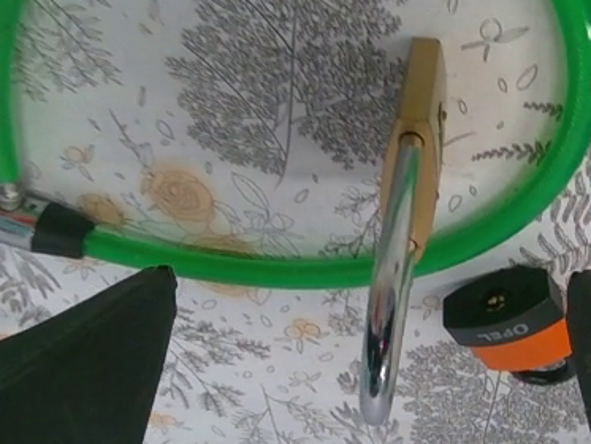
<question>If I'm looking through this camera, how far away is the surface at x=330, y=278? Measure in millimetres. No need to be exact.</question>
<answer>284</answer>
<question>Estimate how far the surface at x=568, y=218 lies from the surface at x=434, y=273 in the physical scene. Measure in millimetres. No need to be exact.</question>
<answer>61</answer>
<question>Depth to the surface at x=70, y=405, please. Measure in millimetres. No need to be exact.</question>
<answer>105</answer>
